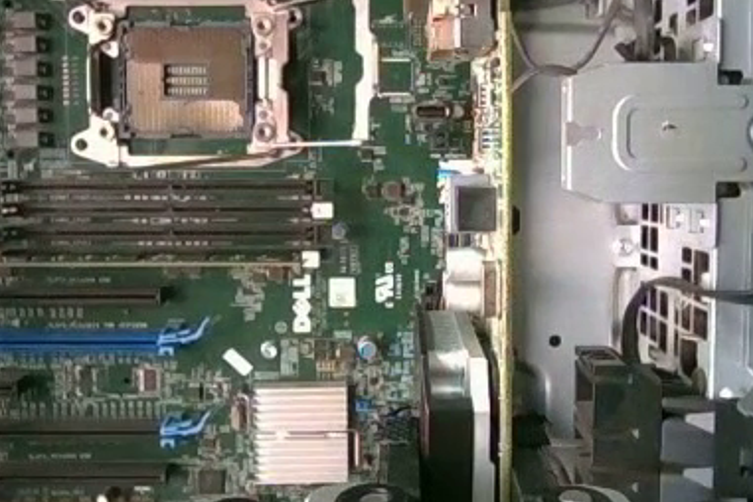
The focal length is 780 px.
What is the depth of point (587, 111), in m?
0.27
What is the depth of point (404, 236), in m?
0.35
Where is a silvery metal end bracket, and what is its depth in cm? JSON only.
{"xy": [653, 131], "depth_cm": 27.2}
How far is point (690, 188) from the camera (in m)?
0.27
